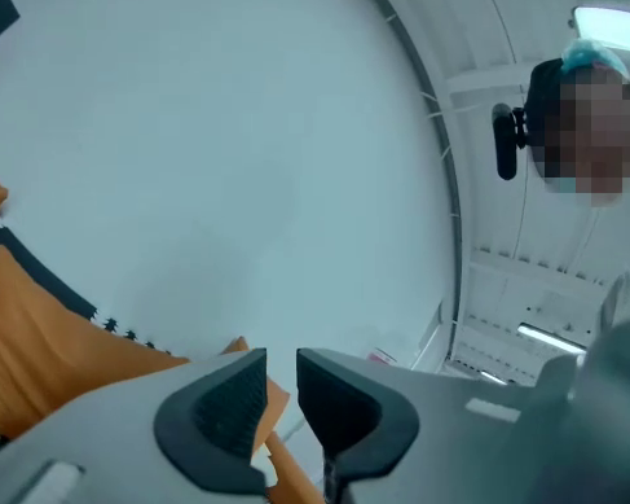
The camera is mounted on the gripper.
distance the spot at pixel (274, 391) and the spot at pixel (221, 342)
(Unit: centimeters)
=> 31.1cm
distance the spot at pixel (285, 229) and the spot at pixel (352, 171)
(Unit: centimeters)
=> 44.6cm
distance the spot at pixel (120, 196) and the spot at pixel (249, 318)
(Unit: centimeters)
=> 57.4cm
